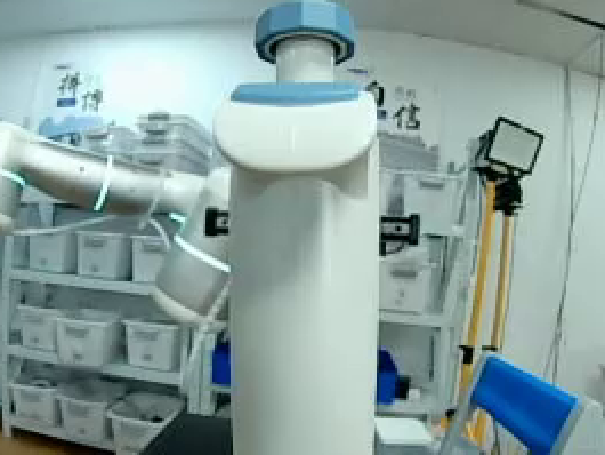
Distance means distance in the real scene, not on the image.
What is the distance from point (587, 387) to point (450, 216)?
156.4cm

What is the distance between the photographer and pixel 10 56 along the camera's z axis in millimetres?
2965

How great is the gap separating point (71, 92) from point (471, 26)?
2.55m

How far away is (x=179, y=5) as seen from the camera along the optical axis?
8.850ft

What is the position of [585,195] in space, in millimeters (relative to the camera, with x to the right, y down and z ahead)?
(1778, -256, 2673)

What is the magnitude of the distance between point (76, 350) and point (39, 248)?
624 mm

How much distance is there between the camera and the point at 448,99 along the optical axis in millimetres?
2767

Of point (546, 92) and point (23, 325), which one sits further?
point (546, 92)

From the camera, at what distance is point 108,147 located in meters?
2.32

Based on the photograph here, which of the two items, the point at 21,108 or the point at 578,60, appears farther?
the point at 21,108

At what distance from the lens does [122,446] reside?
6.650 ft

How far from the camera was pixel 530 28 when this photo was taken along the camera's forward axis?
2.43 metres

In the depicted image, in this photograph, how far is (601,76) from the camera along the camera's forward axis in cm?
269.6

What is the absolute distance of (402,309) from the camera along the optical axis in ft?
6.94

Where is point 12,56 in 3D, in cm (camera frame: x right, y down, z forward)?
(-212.6, -135.0, 296.3)

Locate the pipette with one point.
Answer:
(300, 332)

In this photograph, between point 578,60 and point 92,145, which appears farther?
point 578,60

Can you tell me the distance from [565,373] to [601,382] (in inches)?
12.17
